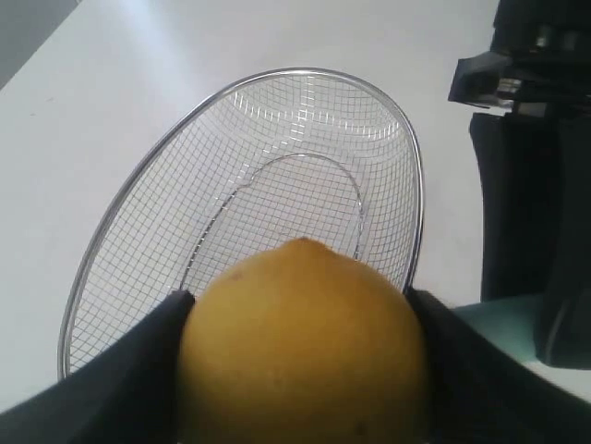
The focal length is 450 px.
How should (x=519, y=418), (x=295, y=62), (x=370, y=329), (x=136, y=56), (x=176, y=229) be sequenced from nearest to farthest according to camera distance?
(x=519, y=418), (x=370, y=329), (x=176, y=229), (x=295, y=62), (x=136, y=56)

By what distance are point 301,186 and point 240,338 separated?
30.3 centimetres

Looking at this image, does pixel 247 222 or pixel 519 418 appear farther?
pixel 247 222

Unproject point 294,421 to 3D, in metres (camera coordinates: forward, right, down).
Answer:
(0.076, 0.000, 0.037)

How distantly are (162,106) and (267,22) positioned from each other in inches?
6.06

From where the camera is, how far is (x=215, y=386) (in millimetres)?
80

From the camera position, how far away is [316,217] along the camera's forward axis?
364 mm

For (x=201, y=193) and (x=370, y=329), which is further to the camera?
(x=201, y=193)

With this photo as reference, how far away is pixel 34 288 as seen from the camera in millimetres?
383

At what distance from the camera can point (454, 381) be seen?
0.278ft

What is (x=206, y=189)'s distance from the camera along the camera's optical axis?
0.381 metres

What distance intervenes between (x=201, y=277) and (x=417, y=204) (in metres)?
0.172

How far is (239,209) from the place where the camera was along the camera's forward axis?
0.379 metres

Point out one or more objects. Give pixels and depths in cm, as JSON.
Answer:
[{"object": "lemon", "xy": [305, 351], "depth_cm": 8.0}, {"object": "basket", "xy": [186, 232], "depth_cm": 36.5}]

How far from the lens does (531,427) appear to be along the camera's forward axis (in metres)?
0.062

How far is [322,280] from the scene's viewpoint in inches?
3.47

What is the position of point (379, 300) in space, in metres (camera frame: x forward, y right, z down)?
(0.091, 0.017, 0.020)

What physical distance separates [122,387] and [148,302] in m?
0.278
